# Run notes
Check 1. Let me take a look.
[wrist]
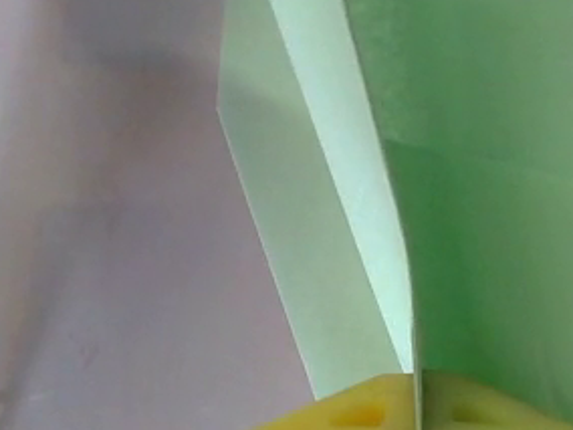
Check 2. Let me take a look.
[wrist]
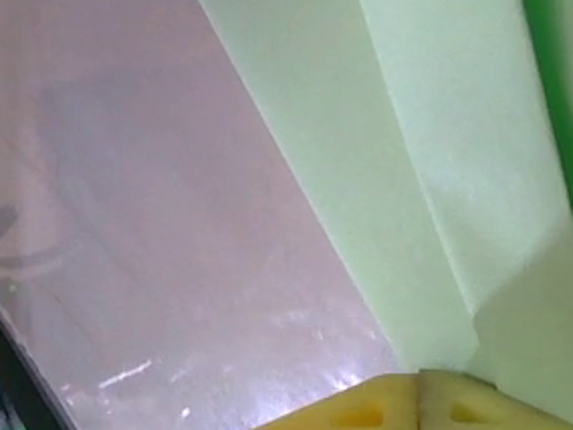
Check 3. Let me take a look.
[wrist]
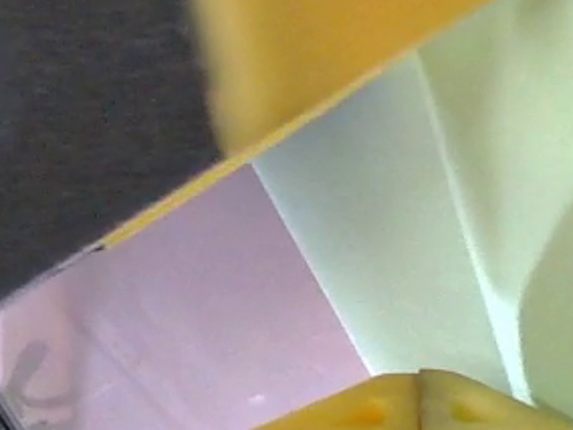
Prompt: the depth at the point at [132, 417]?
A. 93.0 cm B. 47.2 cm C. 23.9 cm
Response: C

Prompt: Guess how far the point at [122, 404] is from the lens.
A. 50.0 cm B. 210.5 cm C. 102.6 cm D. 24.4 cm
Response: D

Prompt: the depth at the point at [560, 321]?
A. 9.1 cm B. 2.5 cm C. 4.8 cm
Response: A

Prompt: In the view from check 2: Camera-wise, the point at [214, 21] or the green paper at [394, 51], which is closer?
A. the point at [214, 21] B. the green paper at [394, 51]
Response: B

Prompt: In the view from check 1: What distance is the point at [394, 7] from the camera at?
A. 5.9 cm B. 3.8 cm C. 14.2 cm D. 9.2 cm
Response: D

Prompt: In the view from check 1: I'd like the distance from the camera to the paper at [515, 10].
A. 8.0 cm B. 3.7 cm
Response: A

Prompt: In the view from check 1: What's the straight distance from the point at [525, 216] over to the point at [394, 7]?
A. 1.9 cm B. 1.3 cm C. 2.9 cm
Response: C

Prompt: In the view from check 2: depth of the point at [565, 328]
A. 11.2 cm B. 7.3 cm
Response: B

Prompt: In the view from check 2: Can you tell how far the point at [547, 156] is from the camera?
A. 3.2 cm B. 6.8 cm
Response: B

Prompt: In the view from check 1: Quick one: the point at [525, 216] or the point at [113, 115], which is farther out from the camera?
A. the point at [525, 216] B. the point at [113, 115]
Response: B

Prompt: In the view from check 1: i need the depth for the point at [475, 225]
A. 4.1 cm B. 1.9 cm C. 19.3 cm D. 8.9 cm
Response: D

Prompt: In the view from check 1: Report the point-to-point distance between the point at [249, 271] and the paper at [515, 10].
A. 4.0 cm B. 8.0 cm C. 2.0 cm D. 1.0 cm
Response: B

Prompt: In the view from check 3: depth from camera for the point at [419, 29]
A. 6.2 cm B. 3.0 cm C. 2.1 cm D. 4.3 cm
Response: A

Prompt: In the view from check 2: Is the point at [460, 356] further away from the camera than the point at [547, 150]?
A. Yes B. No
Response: A

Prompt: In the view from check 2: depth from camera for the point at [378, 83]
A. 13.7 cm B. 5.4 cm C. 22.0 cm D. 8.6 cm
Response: D

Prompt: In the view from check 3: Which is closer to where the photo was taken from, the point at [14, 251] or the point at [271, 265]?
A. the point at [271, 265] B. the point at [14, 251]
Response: B

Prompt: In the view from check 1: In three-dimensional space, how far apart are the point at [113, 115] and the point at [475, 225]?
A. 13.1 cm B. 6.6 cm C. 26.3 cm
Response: A

